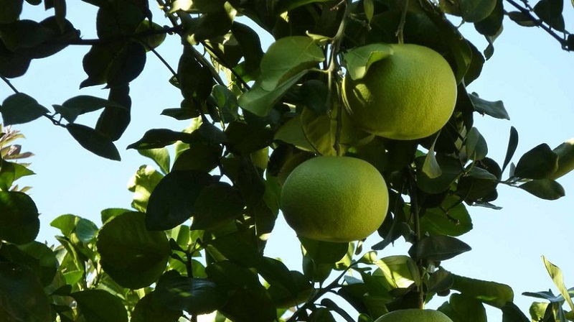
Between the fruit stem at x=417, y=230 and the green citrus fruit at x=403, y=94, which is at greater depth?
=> fruit stem
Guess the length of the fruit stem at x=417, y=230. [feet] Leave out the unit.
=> 0.7
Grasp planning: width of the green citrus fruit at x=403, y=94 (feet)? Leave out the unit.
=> 0.4
